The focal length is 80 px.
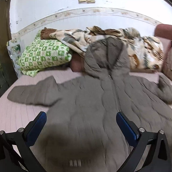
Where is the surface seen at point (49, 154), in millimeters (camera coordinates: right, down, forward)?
(-84, 162, 131)

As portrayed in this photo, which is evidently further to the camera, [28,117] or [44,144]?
[28,117]

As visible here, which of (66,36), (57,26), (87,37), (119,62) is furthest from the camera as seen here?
(57,26)

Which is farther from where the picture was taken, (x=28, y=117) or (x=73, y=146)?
(x=28, y=117)

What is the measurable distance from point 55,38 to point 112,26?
0.577 m

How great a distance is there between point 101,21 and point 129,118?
0.864 metres

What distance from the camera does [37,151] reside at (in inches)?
5.14

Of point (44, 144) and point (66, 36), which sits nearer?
point (44, 144)

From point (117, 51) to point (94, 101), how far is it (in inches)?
13.79

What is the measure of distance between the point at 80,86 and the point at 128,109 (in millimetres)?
228

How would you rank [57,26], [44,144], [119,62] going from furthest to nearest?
[57,26]
[119,62]
[44,144]

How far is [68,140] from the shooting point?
168mm

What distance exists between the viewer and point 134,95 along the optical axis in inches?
11.95

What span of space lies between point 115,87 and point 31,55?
0.640 metres

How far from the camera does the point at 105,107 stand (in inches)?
10.56

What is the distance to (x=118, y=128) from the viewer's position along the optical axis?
0.192 m

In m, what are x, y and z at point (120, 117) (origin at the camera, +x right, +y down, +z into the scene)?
(0.045, 0.040, 0.094)

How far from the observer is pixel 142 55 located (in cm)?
47.9

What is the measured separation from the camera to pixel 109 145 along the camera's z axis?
0.151 meters

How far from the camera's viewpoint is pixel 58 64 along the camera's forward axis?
1.860 feet

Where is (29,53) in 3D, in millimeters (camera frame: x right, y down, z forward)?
(-459, -268, 522)

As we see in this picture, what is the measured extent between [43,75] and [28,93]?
0.237 meters

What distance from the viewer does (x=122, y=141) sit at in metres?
0.154
